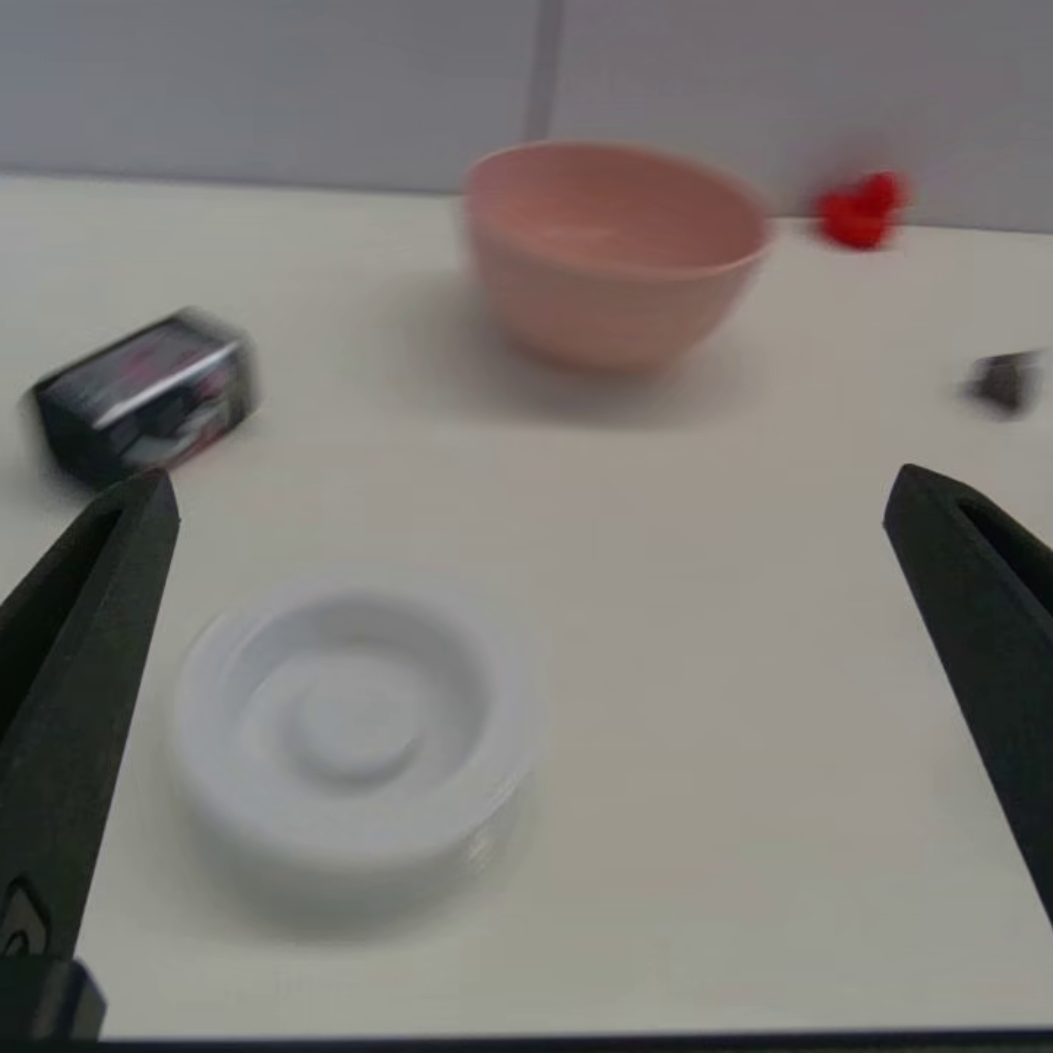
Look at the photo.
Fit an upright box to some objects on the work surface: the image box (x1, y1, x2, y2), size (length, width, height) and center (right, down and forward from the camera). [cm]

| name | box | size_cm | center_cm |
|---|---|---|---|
| white round plastic lid | [171, 579, 535, 883] | [9.7, 9.4, 3.3] | [-5.0, 6.4, 27.4] |

